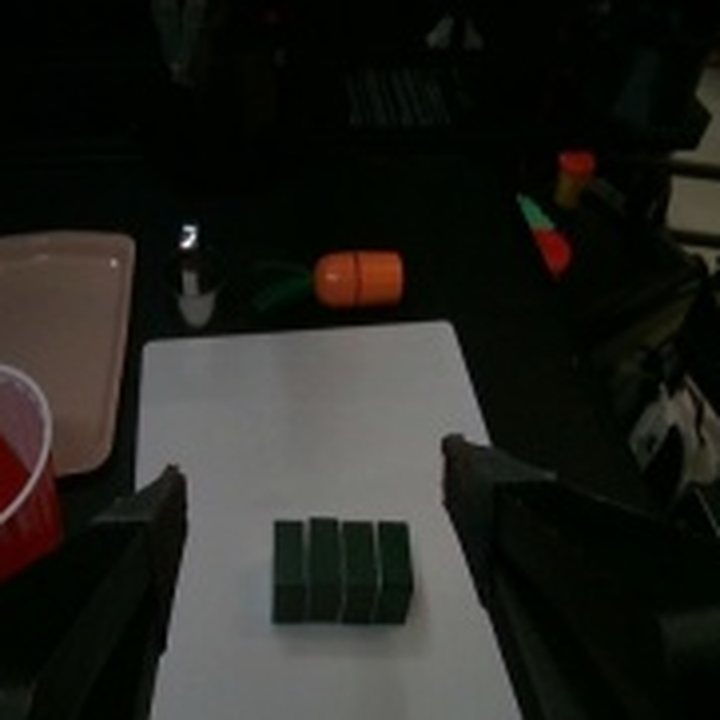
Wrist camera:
Identify whichever of the surface at (670, 415) and the surface at (204, 308) lies farther from the camera.
Answer: The surface at (670, 415).
I'd like to know which is nearer the camera: the surface at (427, 618) or the surface at (81, 204).
Answer: The surface at (427, 618).
Determine whether the surface at (121, 379) is positioned farther from the camera than the surface at (256, 204).
Answer: No.
what is distance of the surface at (21, 256) to the camera
Measure in cm. No need to be exact.
Answer: 54 centimetres.
Estimate the distance that separates the surface at (204, 308) and the surface at (121, 379). Measure in cm. No need to be exact.
Answer: 8 centimetres.
Can you measure the surface at (21, 256) to the surface at (427, 618)? Measure in cm. No need to be exact.
Answer: 42 centimetres.
